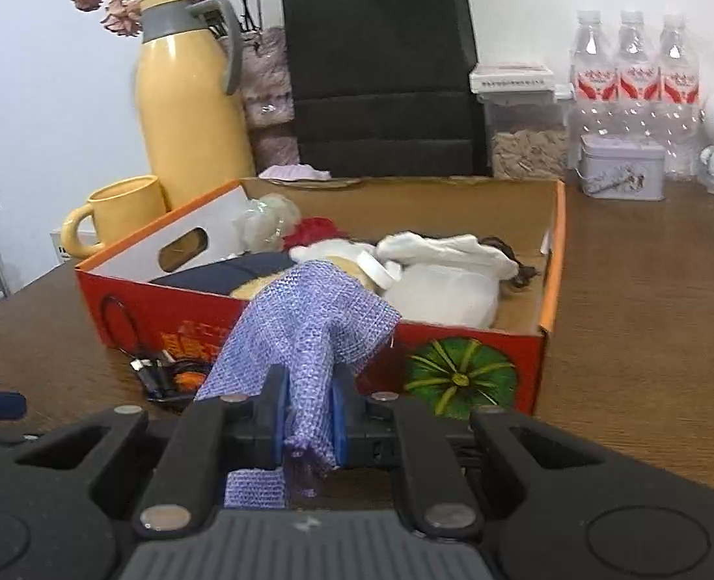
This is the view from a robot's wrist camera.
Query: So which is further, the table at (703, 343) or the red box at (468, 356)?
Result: the table
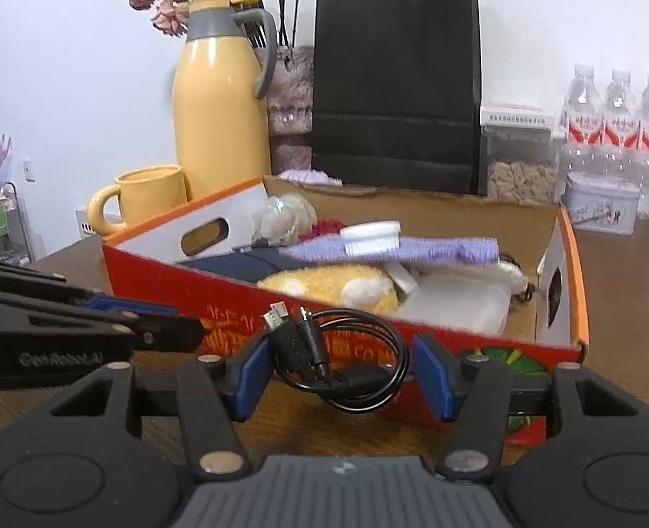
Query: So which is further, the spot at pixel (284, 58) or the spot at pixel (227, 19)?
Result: the spot at pixel (284, 58)
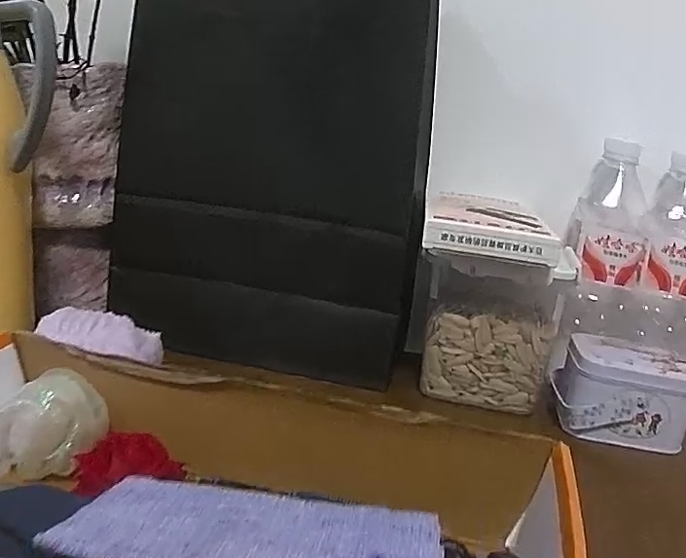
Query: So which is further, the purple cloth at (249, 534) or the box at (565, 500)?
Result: the box
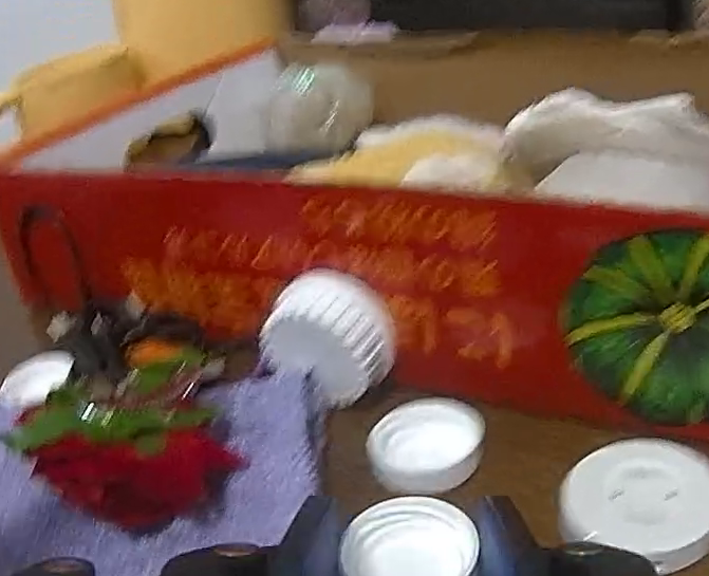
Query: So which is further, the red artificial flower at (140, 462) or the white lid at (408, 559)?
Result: the red artificial flower
